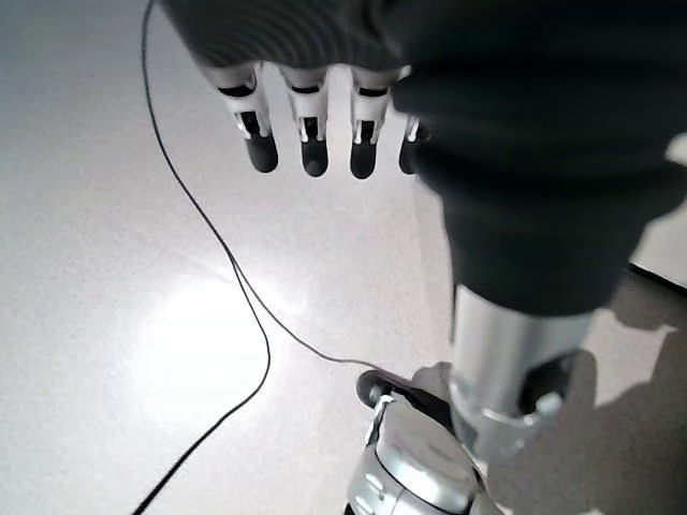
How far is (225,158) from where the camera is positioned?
2.388 ft

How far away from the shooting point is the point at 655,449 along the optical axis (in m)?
0.544

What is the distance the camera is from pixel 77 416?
59.7cm

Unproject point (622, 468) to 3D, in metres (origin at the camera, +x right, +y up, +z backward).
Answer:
(0.463, -0.303, -0.543)

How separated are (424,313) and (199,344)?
16.95 inches

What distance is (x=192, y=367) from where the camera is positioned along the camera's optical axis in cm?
61.5

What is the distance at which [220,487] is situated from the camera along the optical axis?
0.563 metres

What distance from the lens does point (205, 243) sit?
67.8 cm

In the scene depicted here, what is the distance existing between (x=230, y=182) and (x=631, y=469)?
0.896m

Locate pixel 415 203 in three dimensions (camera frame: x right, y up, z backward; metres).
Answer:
(0.161, 0.166, -0.685)

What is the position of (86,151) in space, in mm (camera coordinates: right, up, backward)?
(-558, 291, -743)

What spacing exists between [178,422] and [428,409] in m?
0.439

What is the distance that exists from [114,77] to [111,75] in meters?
0.011

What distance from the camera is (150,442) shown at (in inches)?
22.97

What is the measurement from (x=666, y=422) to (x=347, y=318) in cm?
55.8

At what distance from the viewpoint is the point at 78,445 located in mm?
585

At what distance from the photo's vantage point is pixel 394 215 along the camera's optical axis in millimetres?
681

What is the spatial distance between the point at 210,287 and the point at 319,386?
288 mm
